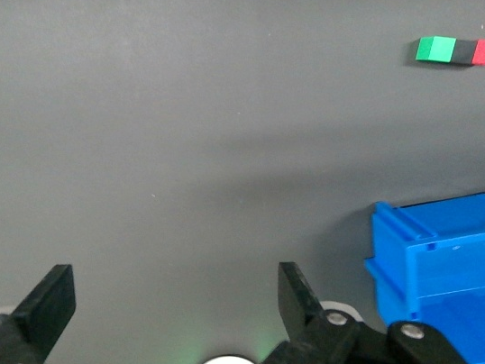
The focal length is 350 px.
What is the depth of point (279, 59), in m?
0.57
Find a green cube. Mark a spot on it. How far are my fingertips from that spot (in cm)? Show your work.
Where the fingertips would meet: at (177, 286), depth ≈ 16.4 cm
Green cube: at (435, 49), depth ≈ 53.8 cm
Ahead = object depth - fingertip depth = 53.8 - 16.4 = 37.4 cm
Right of the fingertips ≈ 37.8 cm
Down from the fingertips ≈ -22.6 cm
Distance = √(ahead² + right² + down²) = √(37.4² + 37.8² + (-22.6)²) = 57.8 cm
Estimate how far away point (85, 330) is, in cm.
71.2
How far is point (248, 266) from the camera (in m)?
0.67
